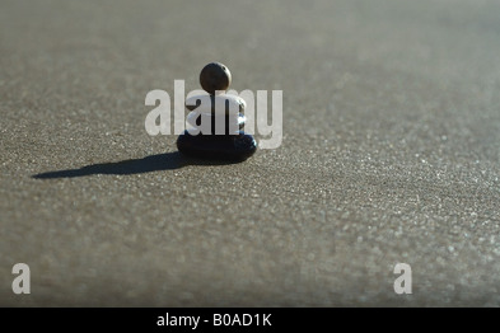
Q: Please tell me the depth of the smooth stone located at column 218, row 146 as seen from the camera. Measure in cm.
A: 79.6 cm
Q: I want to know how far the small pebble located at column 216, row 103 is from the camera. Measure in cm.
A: 78.7 cm
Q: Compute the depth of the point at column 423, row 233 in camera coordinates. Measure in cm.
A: 72.1 cm
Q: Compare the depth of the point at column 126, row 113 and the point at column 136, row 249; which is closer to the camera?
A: The point at column 136, row 249
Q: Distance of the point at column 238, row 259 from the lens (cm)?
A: 66.6 cm
